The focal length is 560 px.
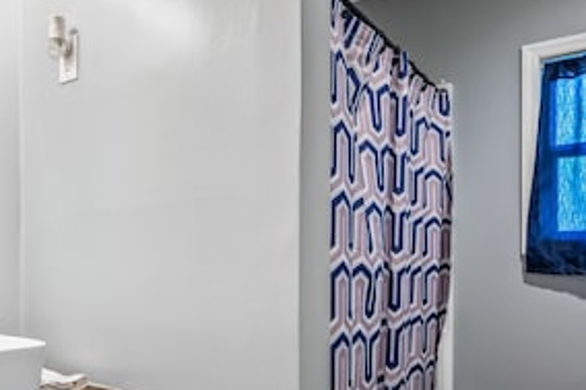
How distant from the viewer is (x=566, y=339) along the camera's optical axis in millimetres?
2519

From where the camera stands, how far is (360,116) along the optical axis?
1.81 meters

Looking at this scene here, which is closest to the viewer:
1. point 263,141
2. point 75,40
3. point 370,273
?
point 263,141

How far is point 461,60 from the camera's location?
2.87 metres

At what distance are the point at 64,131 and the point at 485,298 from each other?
79.9 inches

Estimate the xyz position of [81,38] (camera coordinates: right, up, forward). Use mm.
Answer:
(-593, 430, 1543)

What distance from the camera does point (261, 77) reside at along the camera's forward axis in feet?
4.14

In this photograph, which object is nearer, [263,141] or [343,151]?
[263,141]

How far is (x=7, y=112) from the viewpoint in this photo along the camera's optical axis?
64.7 inches

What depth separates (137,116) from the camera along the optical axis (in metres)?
1.41

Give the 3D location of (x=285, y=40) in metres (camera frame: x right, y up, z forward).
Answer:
(-0.03, 0.32, 1.24)

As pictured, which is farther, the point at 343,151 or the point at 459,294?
the point at 459,294

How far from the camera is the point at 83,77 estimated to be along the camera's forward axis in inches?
60.2

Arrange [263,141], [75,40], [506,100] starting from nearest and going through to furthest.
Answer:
[263,141]
[75,40]
[506,100]

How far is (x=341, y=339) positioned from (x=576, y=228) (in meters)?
1.39

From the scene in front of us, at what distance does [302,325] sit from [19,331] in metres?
0.97

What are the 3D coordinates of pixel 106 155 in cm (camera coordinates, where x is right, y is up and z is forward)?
(-50, 10, 146)

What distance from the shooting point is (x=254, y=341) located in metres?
1.21

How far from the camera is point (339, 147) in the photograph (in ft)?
5.37

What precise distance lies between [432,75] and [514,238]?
874 millimetres

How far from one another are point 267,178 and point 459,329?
1.89 m

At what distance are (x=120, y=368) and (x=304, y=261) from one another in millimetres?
593
